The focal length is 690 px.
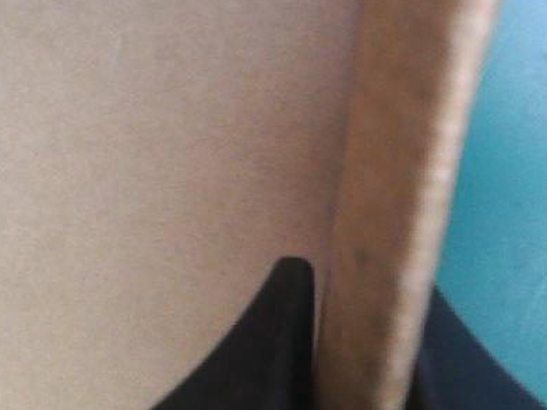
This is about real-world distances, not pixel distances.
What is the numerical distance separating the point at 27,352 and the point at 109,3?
0.324 feet

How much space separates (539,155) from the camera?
158mm

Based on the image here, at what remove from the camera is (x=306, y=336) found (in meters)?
0.103

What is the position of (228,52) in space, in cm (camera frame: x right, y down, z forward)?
(-1.1, -3.7, 16.6)

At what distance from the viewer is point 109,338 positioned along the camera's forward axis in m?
0.197

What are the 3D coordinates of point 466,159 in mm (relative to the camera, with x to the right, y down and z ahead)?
(46, -11, 162)

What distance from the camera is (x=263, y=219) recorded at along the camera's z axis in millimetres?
177

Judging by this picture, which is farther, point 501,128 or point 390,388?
point 501,128

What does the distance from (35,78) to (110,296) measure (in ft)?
0.197

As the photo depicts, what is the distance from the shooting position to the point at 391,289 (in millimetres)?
94

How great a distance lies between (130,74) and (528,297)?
0.370 feet

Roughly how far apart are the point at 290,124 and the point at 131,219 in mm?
50

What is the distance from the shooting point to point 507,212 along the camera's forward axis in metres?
0.164

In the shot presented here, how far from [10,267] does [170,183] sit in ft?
0.170

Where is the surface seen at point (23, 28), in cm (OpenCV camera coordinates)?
(-6.2, -4.4, 17.5)

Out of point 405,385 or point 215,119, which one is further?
point 215,119

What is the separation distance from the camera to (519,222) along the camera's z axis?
0.538 feet

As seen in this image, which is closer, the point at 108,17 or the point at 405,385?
the point at 405,385

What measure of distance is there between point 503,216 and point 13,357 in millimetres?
138

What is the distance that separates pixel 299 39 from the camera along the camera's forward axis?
0.160 meters

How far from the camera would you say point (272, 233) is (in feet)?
0.582
